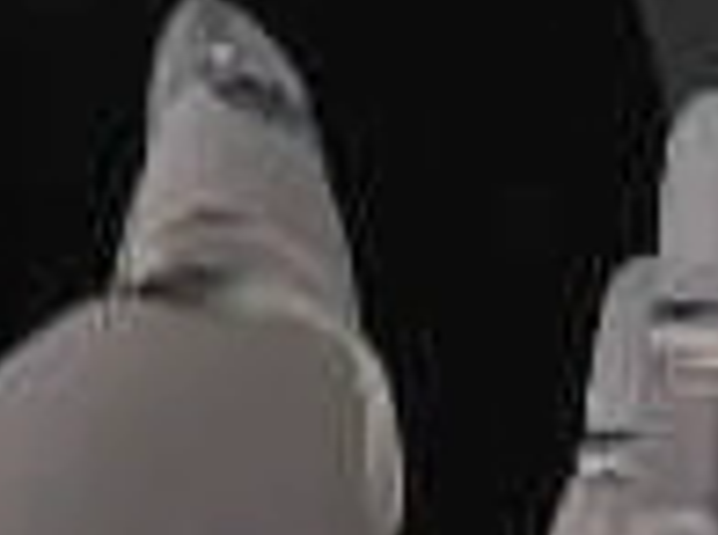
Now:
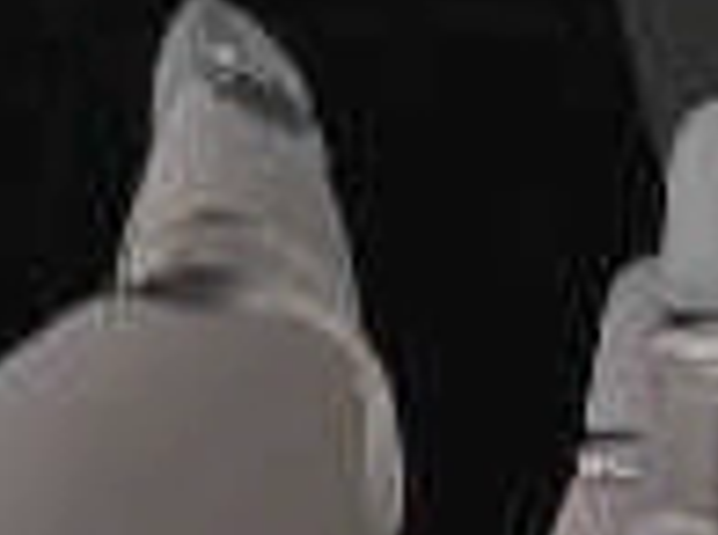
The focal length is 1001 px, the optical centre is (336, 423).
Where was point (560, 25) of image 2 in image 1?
out of view
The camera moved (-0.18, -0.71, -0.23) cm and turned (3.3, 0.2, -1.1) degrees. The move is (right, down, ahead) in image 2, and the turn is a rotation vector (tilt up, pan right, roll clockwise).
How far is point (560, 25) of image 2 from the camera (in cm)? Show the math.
Same point in image 1: out of view, so can't triangulate
Depth ≈ 95.8 cm
